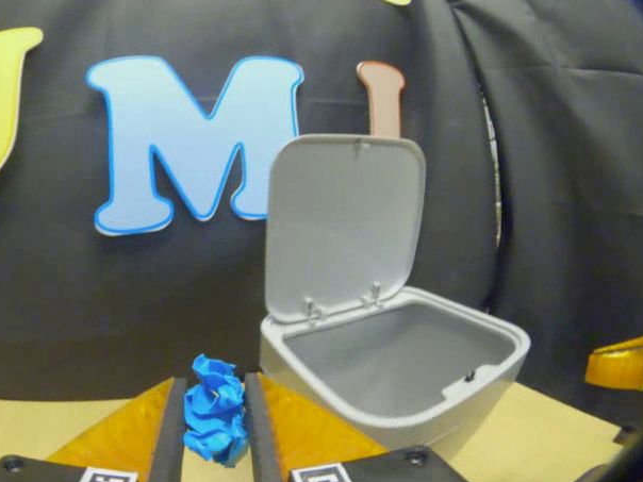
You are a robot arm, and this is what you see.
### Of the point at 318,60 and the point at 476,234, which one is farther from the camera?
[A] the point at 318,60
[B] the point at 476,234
[B]

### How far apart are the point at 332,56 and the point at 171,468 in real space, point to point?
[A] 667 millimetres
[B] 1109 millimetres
[A]

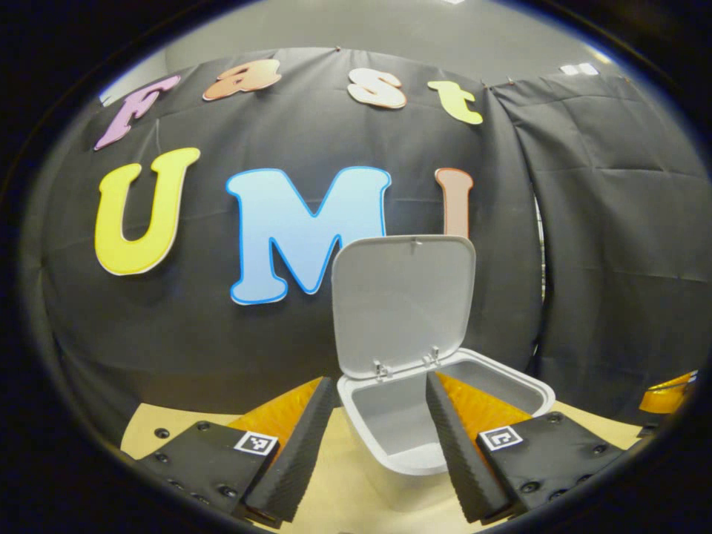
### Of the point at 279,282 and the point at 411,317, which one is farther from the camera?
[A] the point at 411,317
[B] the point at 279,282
[B]

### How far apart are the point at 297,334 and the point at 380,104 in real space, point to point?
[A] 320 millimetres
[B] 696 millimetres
[B]

